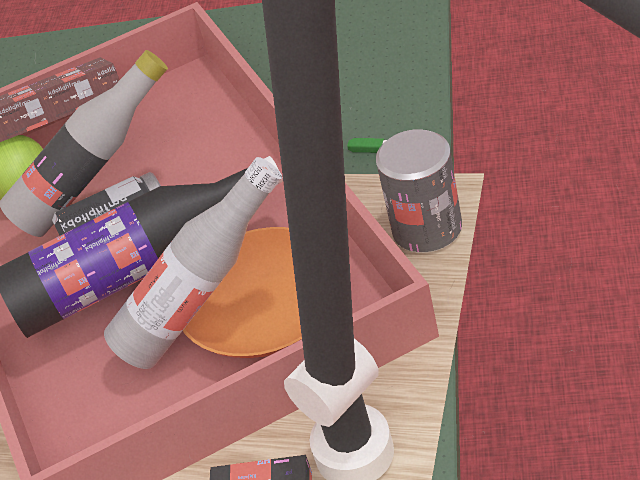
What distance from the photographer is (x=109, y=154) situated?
127.4 centimetres

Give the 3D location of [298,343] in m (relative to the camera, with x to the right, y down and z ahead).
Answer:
(-0.019, 0.093, 1.080)

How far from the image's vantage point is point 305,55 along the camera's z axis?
68.2 cm

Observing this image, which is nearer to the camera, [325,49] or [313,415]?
[325,49]

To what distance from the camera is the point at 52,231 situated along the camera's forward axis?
137.2 cm

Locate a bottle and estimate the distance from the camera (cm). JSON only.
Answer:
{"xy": [79, 150], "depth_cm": 125.7}

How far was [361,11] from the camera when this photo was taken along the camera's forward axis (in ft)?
5.13

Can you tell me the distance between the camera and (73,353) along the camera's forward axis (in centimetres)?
122.9

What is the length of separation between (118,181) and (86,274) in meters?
0.26

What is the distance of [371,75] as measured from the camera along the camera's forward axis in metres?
1.46

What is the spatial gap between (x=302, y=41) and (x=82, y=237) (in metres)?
0.56

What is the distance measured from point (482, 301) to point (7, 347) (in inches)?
43.02

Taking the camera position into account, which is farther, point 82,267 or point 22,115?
point 22,115

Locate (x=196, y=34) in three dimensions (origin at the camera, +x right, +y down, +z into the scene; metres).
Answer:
(-0.158, -0.263, 1.537)

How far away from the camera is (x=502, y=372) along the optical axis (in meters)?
2.03

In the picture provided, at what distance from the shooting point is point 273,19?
66.7 centimetres

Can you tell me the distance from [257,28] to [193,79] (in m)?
0.12

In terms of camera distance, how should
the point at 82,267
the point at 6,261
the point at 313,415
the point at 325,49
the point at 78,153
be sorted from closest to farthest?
the point at 325,49, the point at 313,415, the point at 82,267, the point at 78,153, the point at 6,261
